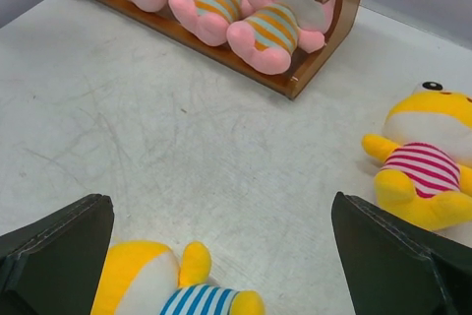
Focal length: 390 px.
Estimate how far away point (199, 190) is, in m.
0.48
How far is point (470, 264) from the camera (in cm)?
7.9
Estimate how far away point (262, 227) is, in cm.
45.2
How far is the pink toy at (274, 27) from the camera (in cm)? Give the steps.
Real size ≈ 11.4 cm
Opposite edges: (245, 19), (325, 43)
Apparent size = √((325 - 245)² + (43 - 19)²) = 84 px
Depth = focal length × real size / apparent size = 390 × 11.4 / 84 = 52.9 cm
